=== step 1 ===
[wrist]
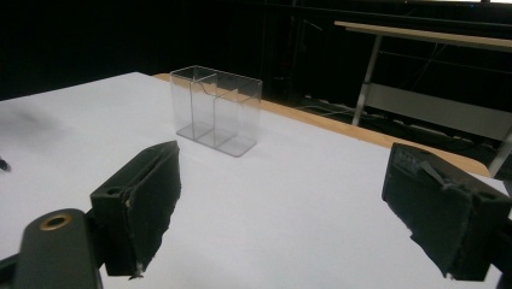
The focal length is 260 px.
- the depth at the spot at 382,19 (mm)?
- About 952 mm.
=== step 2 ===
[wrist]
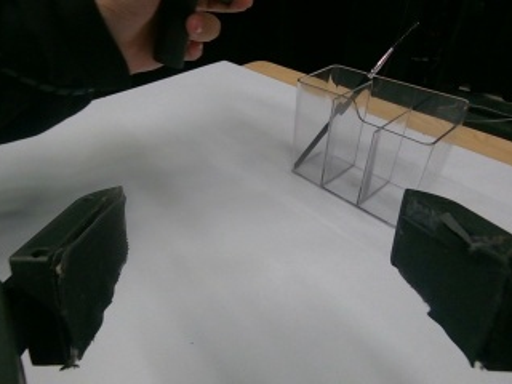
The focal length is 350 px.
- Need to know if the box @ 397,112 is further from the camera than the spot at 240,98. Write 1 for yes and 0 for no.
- 0
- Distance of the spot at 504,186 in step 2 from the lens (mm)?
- About 360 mm.
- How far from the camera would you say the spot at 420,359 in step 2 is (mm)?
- About 223 mm.
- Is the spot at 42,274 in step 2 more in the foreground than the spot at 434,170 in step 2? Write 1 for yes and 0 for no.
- 1
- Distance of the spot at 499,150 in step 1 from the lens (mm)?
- About 1322 mm.
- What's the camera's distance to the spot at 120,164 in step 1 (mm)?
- About 348 mm.
